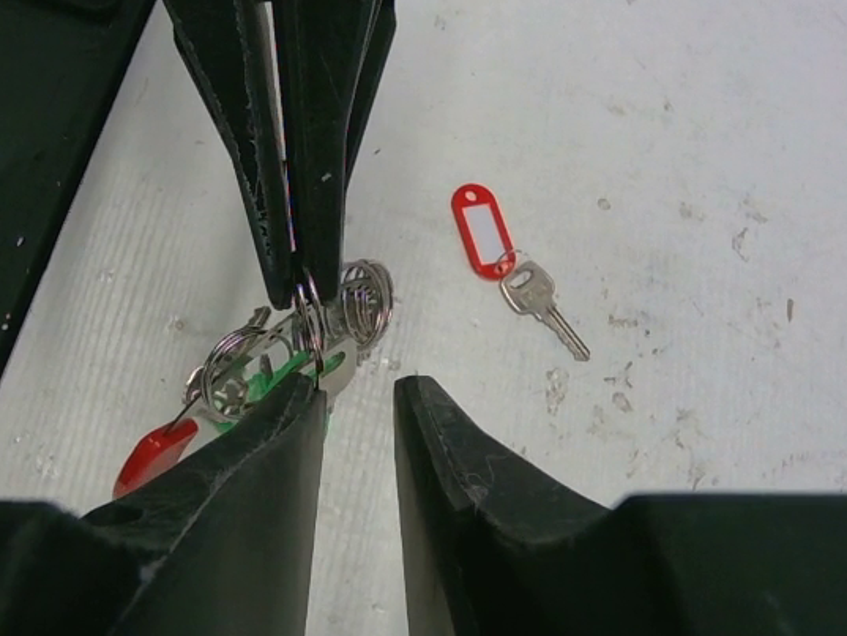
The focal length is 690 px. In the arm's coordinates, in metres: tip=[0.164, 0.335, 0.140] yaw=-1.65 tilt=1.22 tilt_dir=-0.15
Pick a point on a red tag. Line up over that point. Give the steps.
Red tag: pixel (480, 229)
Where the gripper would land: (298, 465)
Gap right in the picture ≈ 0.081 m
Gap up in the picture ≈ 0.111 m
Picture right, in the arm's axes = (cos(yaw), sin(yaw)) = (cos(-1.65), sin(-1.65)) = (-0.079, -0.997)
Picture up, in the arm's axes = (-sin(yaw), cos(yaw)) = (0.997, -0.079)
Move = gap right × picture right + gap up × picture up = 0.081 × (-0.079, -0.997) + 0.111 × (0.997, -0.079) = (0.104, -0.090) m
New position = tip + move = (0.164, 0.335) + (0.104, -0.090) = (0.268, 0.245) m
Distance to move = √(0.104² + (-0.090)²) = 0.138 m
Lined up before the move (within 0.02 m)? 0.138 ≥ 0.02, so no
